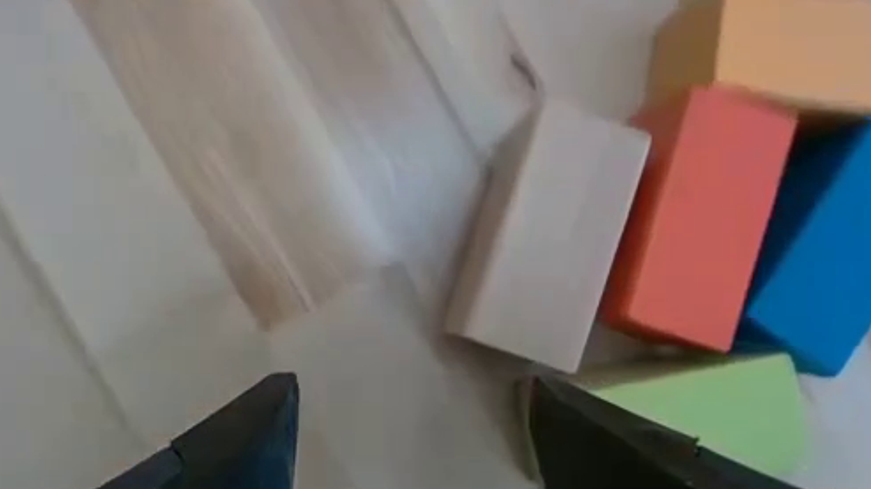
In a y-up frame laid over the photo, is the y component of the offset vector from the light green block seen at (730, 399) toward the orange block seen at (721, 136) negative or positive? Positive
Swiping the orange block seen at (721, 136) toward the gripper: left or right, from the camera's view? Left
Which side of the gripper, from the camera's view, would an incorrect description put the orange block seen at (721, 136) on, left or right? Left
